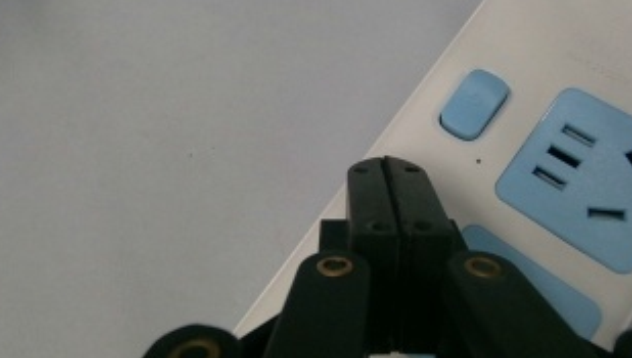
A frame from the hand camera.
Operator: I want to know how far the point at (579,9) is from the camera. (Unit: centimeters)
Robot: about 11.0 cm
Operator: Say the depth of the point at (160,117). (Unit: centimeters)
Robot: about 17.4 cm
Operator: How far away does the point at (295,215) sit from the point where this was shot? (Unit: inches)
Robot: about 5.8 in
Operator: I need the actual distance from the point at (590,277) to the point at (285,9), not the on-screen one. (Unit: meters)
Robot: about 0.136 m
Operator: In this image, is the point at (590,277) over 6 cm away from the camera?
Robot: yes
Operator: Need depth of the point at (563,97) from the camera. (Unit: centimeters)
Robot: about 10.5 cm
